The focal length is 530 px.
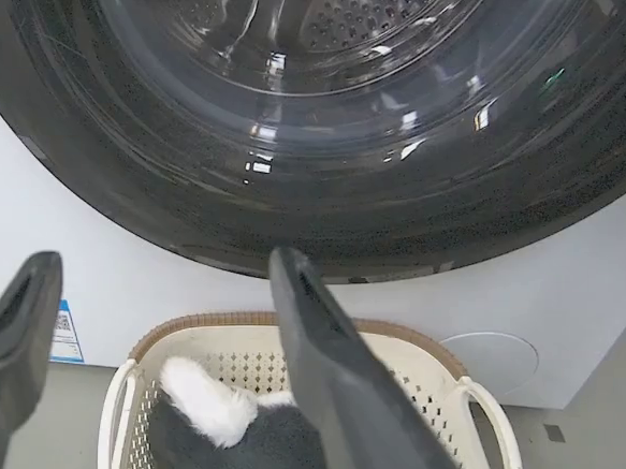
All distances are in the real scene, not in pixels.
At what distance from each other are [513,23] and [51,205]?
378 millimetres

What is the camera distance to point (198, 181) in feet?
1.25

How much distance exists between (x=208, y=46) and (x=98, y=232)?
0.19 metres

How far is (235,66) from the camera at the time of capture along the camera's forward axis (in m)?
0.40

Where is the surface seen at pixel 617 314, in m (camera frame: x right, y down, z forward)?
(0.261, 0.071, 0.526)

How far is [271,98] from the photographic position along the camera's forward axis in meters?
0.41

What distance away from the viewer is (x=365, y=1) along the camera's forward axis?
378 mm

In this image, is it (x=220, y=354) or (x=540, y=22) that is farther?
(x=220, y=354)

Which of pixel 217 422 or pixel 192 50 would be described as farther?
pixel 217 422

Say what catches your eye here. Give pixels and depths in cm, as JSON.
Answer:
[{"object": "white washing machine", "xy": [32, 217], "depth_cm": 43.3}, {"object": "washing machine door", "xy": [355, 3], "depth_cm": 37.8}]

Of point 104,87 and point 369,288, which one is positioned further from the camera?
point 369,288

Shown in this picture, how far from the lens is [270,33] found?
38.7 centimetres

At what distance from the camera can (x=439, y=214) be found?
15.55 inches

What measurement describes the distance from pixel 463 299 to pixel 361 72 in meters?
0.23

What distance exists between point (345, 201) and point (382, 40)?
117 millimetres

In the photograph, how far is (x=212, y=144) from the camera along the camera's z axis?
0.39m

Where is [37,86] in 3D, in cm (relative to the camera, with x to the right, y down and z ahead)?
(-18.7, -10.3, 32.8)

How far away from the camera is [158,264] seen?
0.47m
